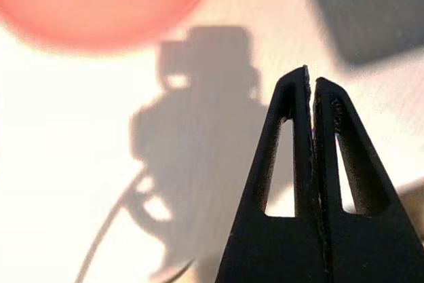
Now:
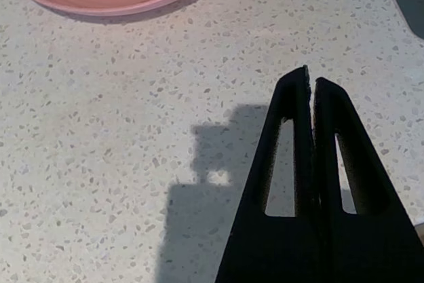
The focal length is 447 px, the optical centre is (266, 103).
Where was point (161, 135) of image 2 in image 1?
[146, 148]
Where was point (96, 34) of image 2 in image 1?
[85, 63]
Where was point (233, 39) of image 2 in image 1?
[199, 67]
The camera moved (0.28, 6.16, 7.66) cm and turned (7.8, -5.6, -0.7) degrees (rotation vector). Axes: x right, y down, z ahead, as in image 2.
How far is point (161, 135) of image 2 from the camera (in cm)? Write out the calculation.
Same point in image 1: (146, 148)
Lens distortion: small
Without the rotation = (146, 148) rotated by (-7.8, 5.6, 0.7) degrees = (189, 208)
Shift in y = 208 - 135 = 73 px
Pixels from centre = 208 - 103 = 105 px
Depth = (focal length * move down - pixels from centre * move ahead) / shift = (447 * 6.16 - 105 * 7.66) / 73 = (2753.52 - 804.3) / 73 = 1949.22 / 73 = 26.7 cm
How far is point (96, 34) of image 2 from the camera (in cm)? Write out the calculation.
Same point in image 1: (85, 63)
Lens distortion: small
Without the rotation = (85, 63) rotated by (-7.8, 5.6, 0.7) degrees = (135, 122)
Shift in y = 122 - 34 = 88 px
Pixels from centre = 122 - 103 = 19 px
Depth = (focal length * move down - pixels from centre * move ahead) / shift = (447 * 6.16 - 19 * 7.66) / 88 = (2753.52 - 145.54) / 88 = 2607.98 / 88 = 29.6 cm
